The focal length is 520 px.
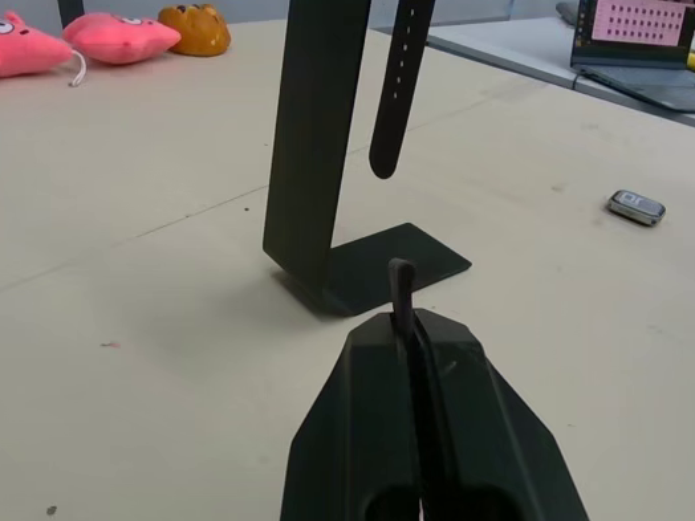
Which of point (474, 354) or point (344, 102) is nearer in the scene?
point (474, 354)

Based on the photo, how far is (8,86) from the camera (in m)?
0.472

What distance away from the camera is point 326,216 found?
0.731ft

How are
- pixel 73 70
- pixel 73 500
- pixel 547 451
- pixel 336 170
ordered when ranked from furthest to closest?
pixel 73 70
pixel 336 170
pixel 73 500
pixel 547 451

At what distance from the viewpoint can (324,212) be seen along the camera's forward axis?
22.3cm

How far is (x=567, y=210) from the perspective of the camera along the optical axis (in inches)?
15.79

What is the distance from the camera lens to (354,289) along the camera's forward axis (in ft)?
0.914

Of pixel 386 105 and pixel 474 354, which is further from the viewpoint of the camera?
pixel 386 105

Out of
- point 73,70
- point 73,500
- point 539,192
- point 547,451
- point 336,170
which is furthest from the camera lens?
point 73,70

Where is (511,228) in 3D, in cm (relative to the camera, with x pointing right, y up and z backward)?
(11.5, 2.2, -36.5)

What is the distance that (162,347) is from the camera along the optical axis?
0.230m

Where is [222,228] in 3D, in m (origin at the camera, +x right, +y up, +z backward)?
(-0.075, 0.019, -0.319)

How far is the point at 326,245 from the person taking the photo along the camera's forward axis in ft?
0.750

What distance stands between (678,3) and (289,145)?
1.187 m

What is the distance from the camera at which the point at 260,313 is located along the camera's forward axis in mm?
256

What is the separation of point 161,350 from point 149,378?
0.054 ft

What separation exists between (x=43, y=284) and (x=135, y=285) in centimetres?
4.3

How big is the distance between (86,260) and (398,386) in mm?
251

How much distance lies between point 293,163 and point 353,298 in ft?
0.264

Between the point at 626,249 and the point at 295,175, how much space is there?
25.7 centimetres

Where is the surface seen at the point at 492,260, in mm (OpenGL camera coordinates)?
(92, 0, -326)

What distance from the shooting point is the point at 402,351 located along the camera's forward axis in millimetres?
77
